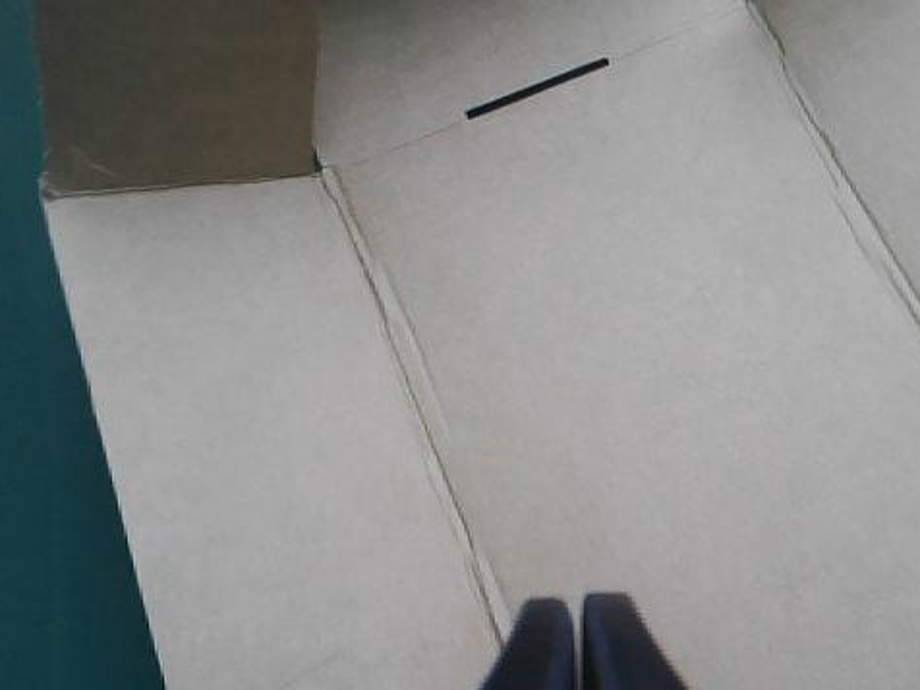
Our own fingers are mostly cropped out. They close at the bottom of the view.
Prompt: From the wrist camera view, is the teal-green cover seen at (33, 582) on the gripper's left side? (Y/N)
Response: Y

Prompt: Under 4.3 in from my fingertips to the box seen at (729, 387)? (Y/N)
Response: N

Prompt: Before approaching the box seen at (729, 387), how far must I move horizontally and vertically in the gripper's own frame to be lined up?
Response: right by 2.3 in, down by 1.5 in

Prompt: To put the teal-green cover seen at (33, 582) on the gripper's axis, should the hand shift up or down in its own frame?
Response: down

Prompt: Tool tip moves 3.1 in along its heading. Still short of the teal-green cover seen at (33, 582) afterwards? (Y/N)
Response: Y

